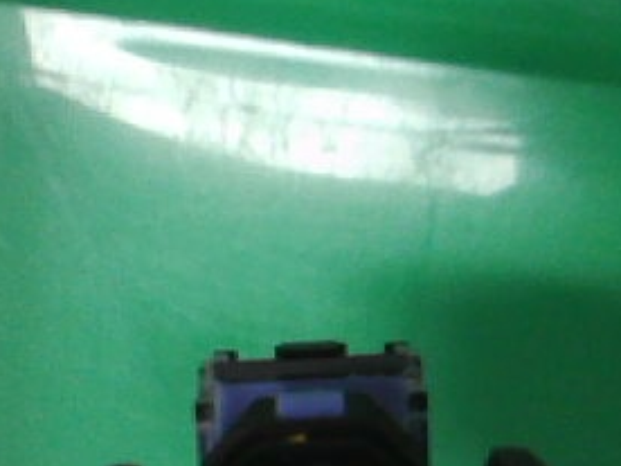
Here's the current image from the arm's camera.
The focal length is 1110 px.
For pixel 590,156 and pixel 264,386, which is farther from the camera?
pixel 590,156

Measured from the camera, is pixel 489,462 farther than pixel 529,334?
no

Is pixel 453,408 out past 50 cm from the camera?
no

How far is pixel 19,32 from me, looking through this camera, in centimetres? Roughly is fine.
23

distance from camera to pixel 354,239, in centimetres? Roughly is fine.
22

If you measured straight from pixel 453,408 to pixel 489,462 with a ruler, what would you get, in centimetres? Roughly is fine.
11

